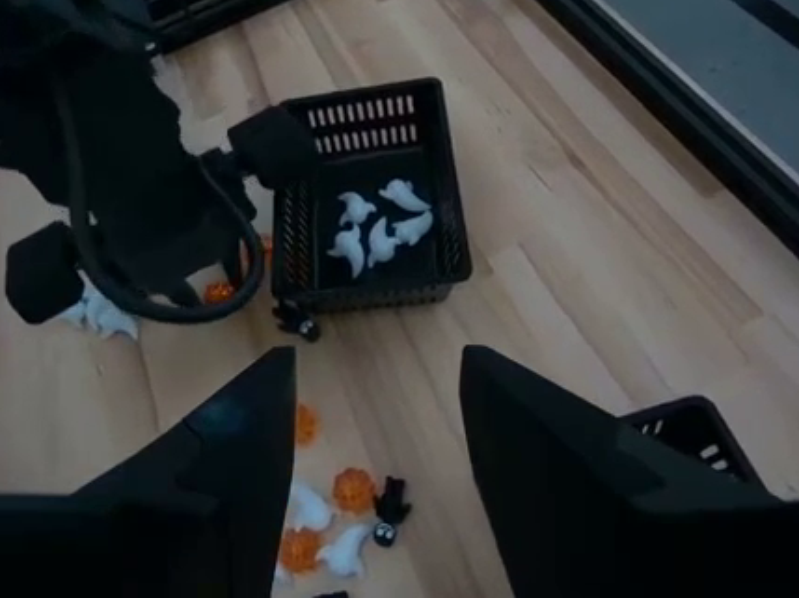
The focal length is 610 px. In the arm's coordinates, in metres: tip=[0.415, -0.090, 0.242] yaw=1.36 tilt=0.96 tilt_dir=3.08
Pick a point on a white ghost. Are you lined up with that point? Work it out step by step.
White ghost: at (339, 554)
Going straight down, the gripper lands at: (447, 557)
Offset right in the picture ≈ -0.054 m
Offset up in the picture ≈ 0.002 m
Picture right, in the arm's axes = (cos(yaw), sin(yaw)) = (cos(1.36), sin(1.36)) = (0.209, 0.978)
Picture up, in the arm's axes = (-sin(yaw), cos(yaw)) = (-0.978, 0.209)
Move = offset right * picture right + offset up * picture up = -0.054 * (0.209, 0.978) + 0.002 * (-0.978, 0.209) = (-0.013, -0.052) m
Goal = tip + move = (0.415, -0.090) + (-0.013, -0.052) = (0.402, -0.142) m
Distance to move = sqrt((-0.013)^2 + (-0.052)^2) = 0.054 m
Lined up (within 0.02 m)? 0.054 >= 0.02, so no
